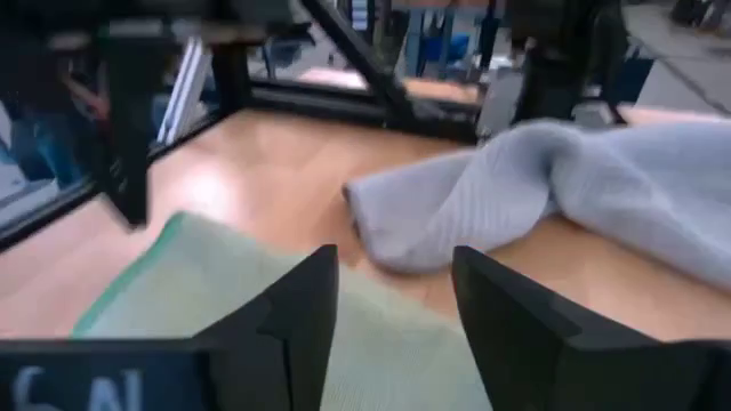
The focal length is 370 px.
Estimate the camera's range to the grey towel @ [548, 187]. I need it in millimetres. 275
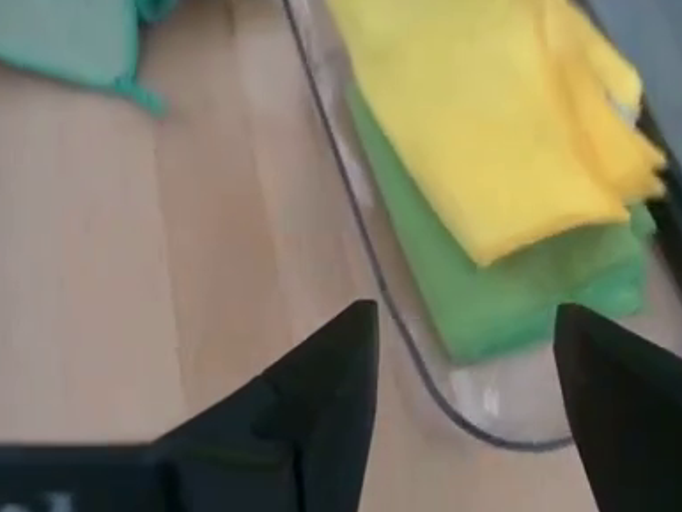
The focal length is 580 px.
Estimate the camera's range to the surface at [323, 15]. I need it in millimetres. 340
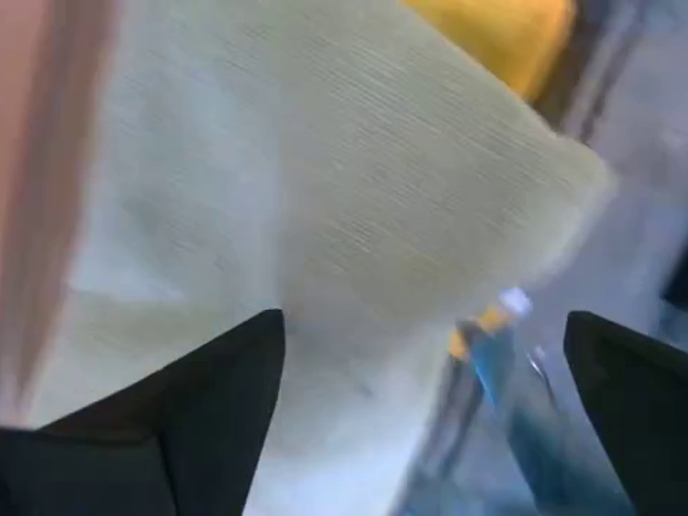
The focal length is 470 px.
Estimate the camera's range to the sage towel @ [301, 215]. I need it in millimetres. 123
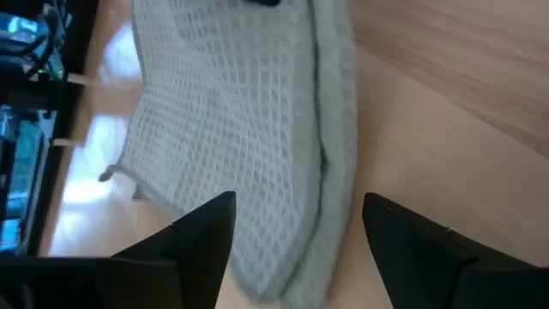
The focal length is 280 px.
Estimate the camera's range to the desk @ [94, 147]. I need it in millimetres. 349
